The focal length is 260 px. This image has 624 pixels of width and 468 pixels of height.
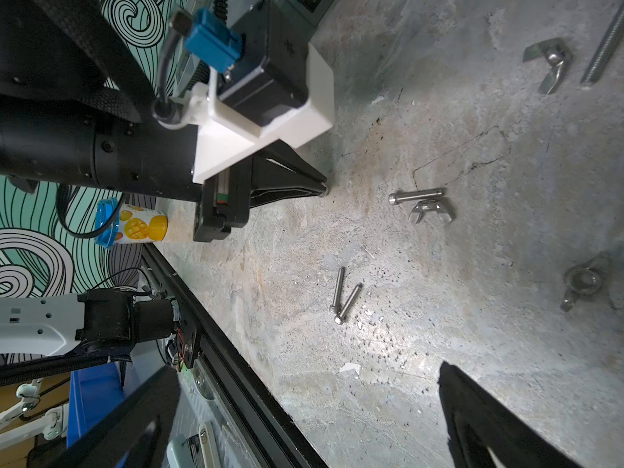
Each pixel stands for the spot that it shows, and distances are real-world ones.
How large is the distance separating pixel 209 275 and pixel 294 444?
0.811 feet

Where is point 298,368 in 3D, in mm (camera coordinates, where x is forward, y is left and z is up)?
(255, 13, -121)

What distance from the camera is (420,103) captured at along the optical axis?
19.1 centimetres

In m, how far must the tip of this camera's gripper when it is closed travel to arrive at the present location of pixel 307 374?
0.168

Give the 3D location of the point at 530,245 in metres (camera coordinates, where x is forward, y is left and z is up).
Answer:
(0.145, -0.116, -0.006)

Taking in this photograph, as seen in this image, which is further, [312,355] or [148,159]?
[312,355]

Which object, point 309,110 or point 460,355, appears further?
point 460,355

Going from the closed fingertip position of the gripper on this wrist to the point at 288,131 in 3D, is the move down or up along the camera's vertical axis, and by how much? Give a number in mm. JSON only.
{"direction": "up", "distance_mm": 96}

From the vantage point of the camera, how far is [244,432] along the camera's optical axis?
0.993 feet

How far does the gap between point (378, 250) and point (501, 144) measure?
9.7 centimetres

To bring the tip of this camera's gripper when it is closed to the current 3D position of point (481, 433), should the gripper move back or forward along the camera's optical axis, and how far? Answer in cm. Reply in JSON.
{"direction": "back", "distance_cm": 1.9}

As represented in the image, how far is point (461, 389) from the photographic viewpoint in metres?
0.087

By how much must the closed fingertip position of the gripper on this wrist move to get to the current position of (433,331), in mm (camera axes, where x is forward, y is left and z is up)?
(79, -82, -9)

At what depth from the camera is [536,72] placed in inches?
5.82

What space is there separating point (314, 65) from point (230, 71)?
3.8 centimetres

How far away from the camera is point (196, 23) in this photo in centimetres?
9.3

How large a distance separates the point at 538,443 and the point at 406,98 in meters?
0.194

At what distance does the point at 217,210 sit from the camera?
165 mm

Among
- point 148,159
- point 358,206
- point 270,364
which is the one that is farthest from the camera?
point 270,364

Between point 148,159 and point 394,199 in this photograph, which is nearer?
point 148,159

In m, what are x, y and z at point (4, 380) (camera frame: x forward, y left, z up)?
(0.528, 0.650, -0.288)

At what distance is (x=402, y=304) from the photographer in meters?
0.190

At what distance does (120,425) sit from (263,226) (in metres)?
0.252

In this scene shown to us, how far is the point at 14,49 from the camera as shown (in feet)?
0.334

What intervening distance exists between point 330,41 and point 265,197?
0.167 metres

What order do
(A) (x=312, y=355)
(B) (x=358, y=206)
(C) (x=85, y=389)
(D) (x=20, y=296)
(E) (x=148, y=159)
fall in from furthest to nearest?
1. (C) (x=85, y=389)
2. (D) (x=20, y=296)
3. (A) (x=312, y=355)
4. (B) (x=358, y=206)
5. (E) (x=148, y=159)

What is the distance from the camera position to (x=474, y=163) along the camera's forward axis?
16.6 centimetres
